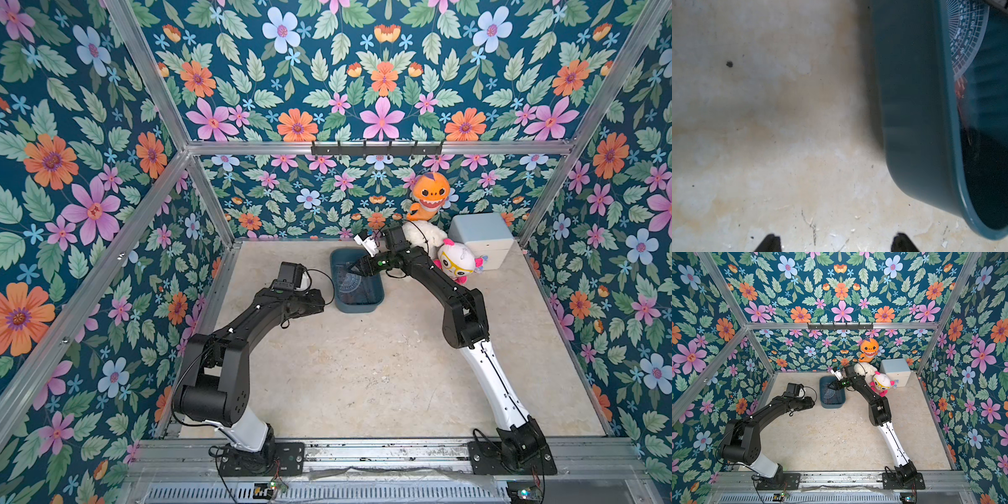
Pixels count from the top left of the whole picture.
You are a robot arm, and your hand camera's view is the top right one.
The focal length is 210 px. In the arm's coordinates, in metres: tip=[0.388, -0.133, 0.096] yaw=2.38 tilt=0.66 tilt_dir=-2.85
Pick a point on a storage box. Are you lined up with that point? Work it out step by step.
Storage box: at (907, 64)
Where the gripper would land, going straight down: (803, 199)
Error right in the image ~ 0.048 m
Error up in the image ~ 0.087 m
Image right, in the arm's axes = (cos(yaw), sin(yaw)) = (cos(2.38), sin(2.38)) = (-0.724, 0.690)
Image up, in the arm's axes = (-sin(yaw), cos(yaw)) = (-0.690, -0.724)
Move = error right * image right + error up * image up = 0.048 * (-0.724, 0.690) + 0.087 * (-0.690, -0.724) = (-0.095, -0.030) m
Goal = tip + move = (0.388, -0.133) + (-0.095, -0.030) = (0.293, -0.163) m
Distance to move = sqrt((-0.095)**2 + (-0.030)**2) = 0.100 m
Lined up (within 0.02 m)? 0.100 >= 0.02, so no
